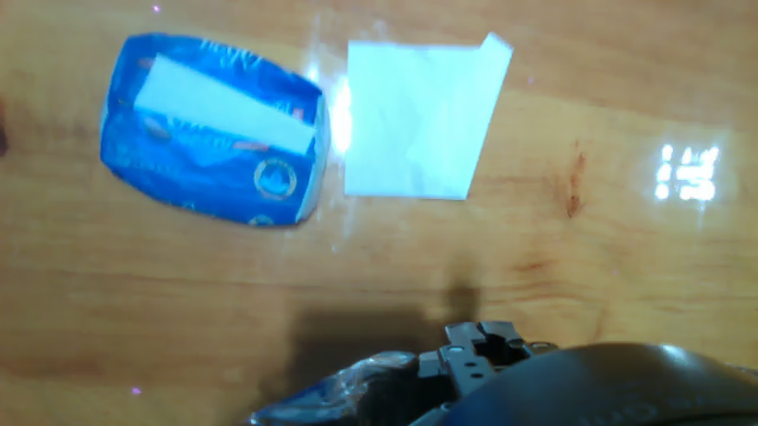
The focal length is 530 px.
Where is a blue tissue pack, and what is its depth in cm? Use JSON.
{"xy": [214, 117], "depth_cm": 36.7}
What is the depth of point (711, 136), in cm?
45.1
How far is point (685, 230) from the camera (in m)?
0.452
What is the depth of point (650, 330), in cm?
45.1
